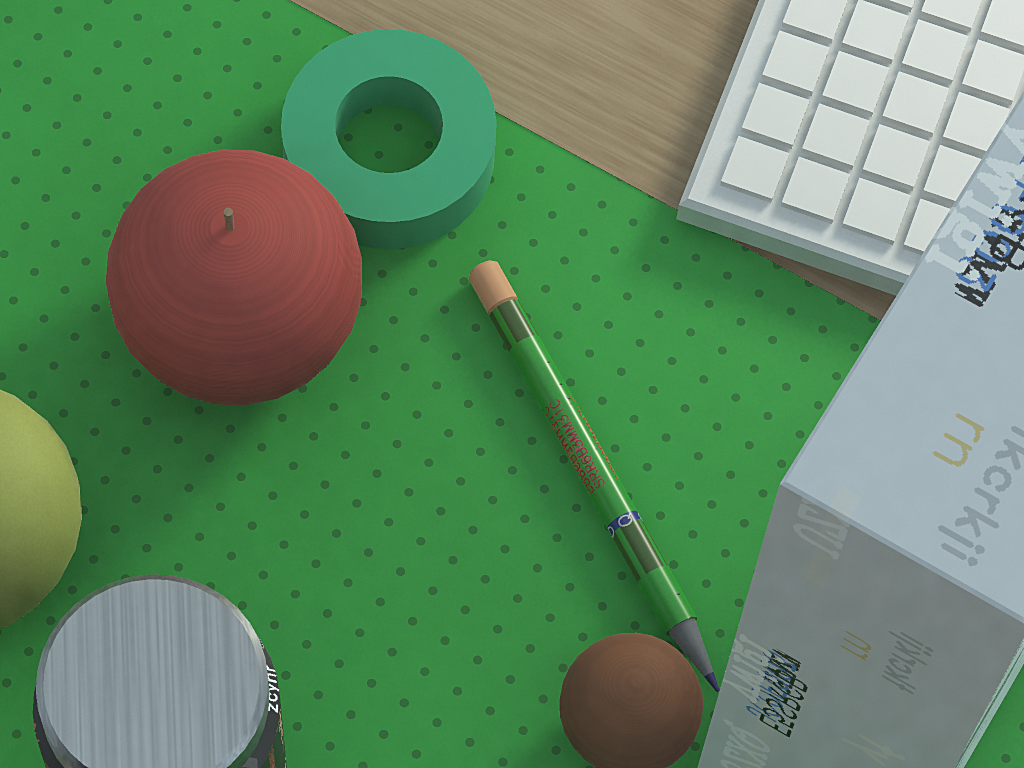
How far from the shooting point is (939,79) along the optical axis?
3.448ft

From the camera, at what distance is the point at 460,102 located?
1038 mm

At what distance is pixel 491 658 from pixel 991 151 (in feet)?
1.03

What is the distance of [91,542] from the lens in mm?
1002

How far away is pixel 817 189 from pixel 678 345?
0.203ft

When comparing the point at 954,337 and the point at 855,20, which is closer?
the point at 954,337

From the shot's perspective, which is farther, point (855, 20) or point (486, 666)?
point (855, 20)

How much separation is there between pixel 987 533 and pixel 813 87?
0.37 metres

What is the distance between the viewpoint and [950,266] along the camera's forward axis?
0.72m

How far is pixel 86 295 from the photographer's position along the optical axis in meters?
1.03

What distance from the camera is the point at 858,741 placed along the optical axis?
800 mm

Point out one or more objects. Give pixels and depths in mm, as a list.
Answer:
- pen [591, 463]: 1005 mm

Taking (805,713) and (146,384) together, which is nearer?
(805,713)

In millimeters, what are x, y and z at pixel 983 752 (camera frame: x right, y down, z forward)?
(133, 104, 987)

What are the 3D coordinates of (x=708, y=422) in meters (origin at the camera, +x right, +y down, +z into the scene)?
(0.058, 0.011, 1.022)

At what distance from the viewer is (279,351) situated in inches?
38.30

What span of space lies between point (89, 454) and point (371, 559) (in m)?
0.09

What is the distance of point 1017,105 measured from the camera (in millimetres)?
731
